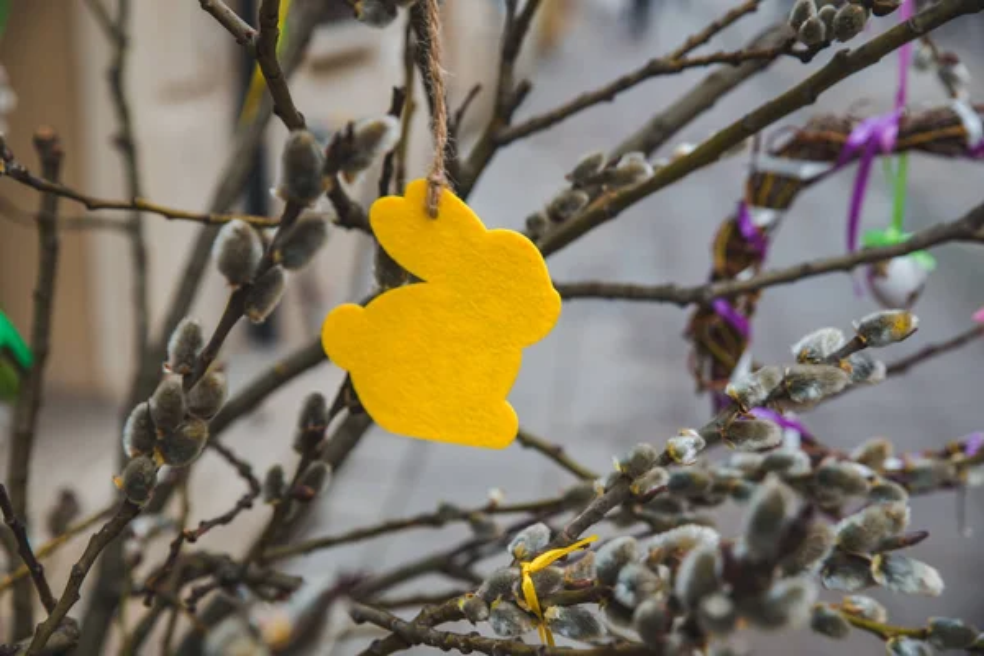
(1) What distance separates point <463, 245> from the camera in centimeters?
Solution: 47.7 centimetres
(2) What is the depth value of the fuzzy gray bud at pixel <766, 519> in centimeters?
Solution: 34.5 centimetres
(3) Depth estimate for the yellow ribbon at pixel <538, 566>, please. In centimeters, please.
Solution: 43.3 centimetres
(4) In the actual world, the fuzzy gray bud at pixel <766, 519> is how far from point <501, 251> in centimeters?
Solution: 16.2 centimetres
(5) Need depth of the yellow felt rabbit ornament from the camera. In centimeters, please.
Solution: 48.4 centimetres
(6) What distance is point <501, 251> from the camera at in centimeters?
Solution: 47.5 centimetres
